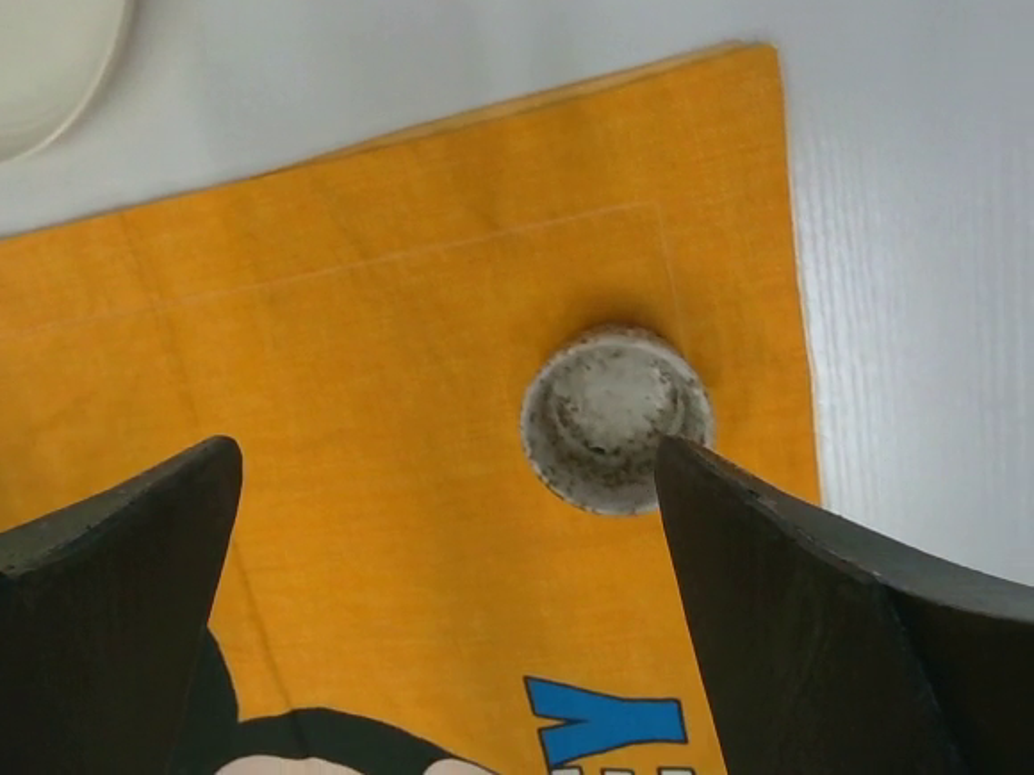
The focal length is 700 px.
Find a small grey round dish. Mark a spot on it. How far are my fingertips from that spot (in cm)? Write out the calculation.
Where the fingertips would meet: at (445, 448), depth ≈ 14.9 cm
Small grey round dish: at (615, 392), depth ≈ 29.3 cm
Forward = object depth - fingertip depth = 29.3 - 14.9 = 14.4 cm
Right of the fingertips ≈ 6.8 cm
Down from the fingertips ≈ -0.4 cm
Straight-line distance = √(forward² + right² + down²) = √(14.4² + 6.8² + (-0.4)²) = 15.9 cm
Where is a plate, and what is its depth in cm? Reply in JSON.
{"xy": [9, 8], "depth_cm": 30.9}
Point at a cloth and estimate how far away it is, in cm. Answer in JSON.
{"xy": [350, 312], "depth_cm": 31.3}
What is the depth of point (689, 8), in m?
0.25
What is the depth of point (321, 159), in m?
0.30
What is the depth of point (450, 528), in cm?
33.1
